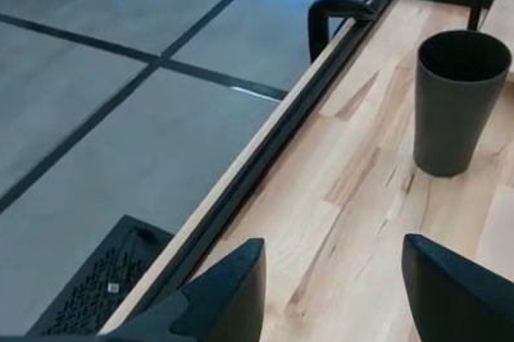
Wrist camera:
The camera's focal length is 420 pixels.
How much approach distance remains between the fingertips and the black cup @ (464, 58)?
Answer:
31.2cm
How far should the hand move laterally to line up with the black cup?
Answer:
Right 15.0cm
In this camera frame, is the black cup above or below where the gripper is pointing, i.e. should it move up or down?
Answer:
Up
